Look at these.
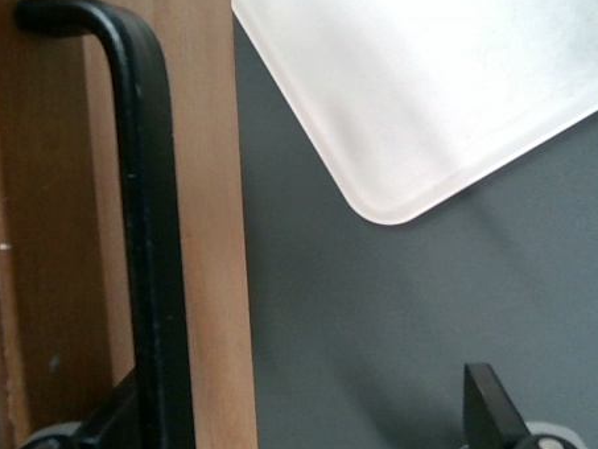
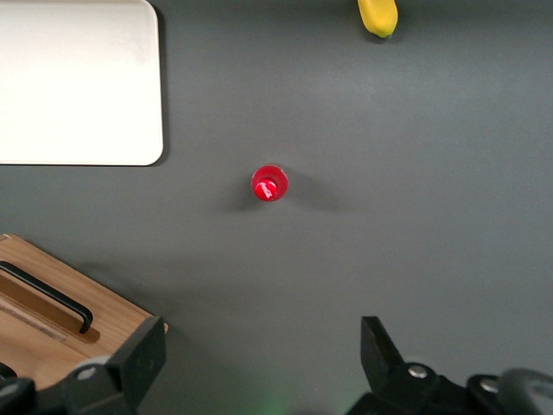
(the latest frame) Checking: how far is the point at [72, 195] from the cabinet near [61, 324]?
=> 22.3 centimetres
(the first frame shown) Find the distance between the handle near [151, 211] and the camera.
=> 11.6 centimetres
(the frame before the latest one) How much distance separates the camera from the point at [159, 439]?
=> 12.2 centimetres
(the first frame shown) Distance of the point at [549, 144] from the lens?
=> 30.6 centimetres
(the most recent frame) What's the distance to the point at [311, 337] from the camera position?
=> 63.4 centimetres
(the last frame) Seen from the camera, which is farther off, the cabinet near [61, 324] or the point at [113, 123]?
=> the point at [113, 123]
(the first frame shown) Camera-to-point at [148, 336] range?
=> 11.8 centimetres
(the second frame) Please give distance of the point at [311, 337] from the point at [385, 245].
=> 22.5 centimetres
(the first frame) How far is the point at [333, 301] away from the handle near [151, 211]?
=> 28.1 centimetres
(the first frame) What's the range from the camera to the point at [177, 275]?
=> 12.3 centimetres
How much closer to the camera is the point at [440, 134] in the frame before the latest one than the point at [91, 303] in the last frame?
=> 23.3 centimetres
